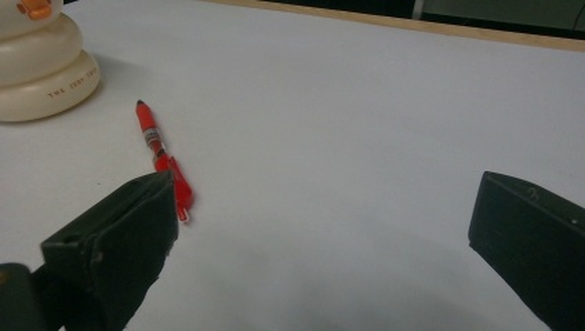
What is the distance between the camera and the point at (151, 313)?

13.8 cm

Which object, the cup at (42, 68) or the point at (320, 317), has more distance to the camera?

The cup at (42, 68)

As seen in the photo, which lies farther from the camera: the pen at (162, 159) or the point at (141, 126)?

The point at (141, 126)

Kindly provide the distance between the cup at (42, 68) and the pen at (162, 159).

13.7 cm

